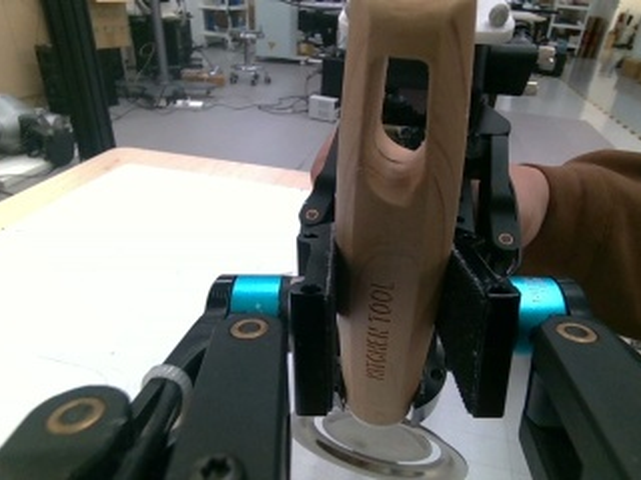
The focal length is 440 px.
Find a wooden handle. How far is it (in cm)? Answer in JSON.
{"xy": [395, 183], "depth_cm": 8.3}
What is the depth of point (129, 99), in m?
3.27
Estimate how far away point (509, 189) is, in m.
0.18
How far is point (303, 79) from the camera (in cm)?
435.6
